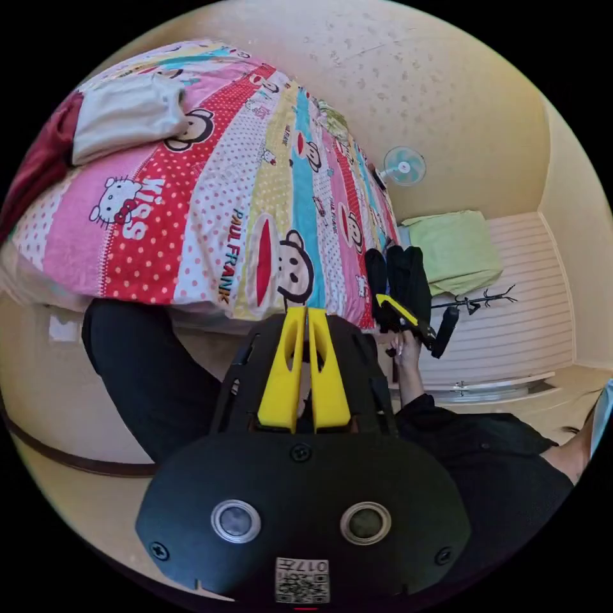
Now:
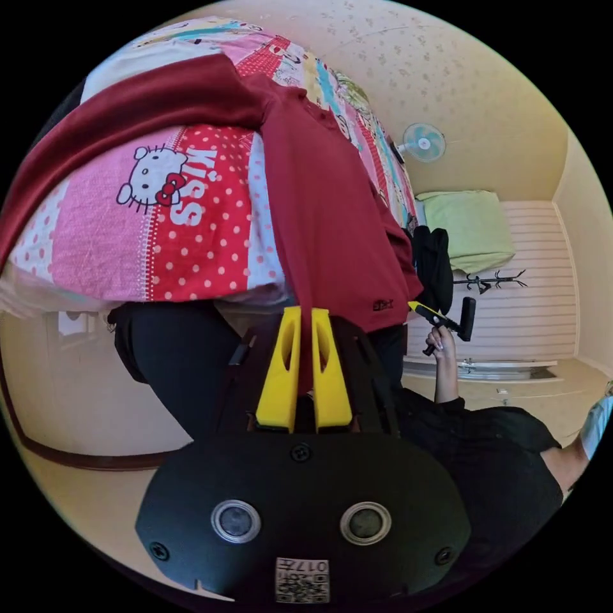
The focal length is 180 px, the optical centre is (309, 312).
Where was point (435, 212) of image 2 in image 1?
[420, 237]
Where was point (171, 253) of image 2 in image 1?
[120, 260]
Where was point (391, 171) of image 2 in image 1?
[369, 196]
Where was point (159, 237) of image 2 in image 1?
[113, 246]
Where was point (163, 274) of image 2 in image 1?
[114, 276]
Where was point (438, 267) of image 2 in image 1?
[411, 286]
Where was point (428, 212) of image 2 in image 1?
[413, 237]
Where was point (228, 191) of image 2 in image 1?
[170, 212]
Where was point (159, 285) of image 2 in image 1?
[110, 285]
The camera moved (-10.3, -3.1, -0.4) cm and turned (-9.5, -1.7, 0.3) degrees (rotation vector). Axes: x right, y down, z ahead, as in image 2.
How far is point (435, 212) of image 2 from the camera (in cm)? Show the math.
In image 1: (420, 237)
Lens distortion: too large to triangulate
Estimated depth ≈ 177.2 cm
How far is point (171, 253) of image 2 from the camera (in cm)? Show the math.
In image 1: (120, 260)
Lens distortion: too large to triangulate
Estimated depth ≈ 14.8 cm
